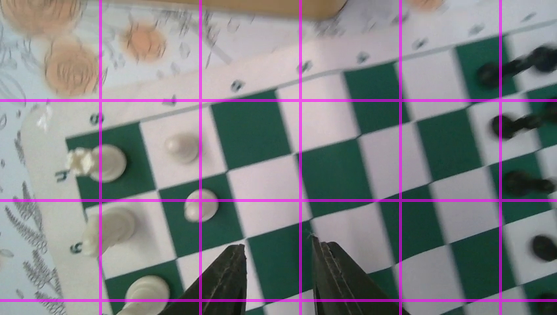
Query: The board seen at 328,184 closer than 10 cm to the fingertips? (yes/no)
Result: yes
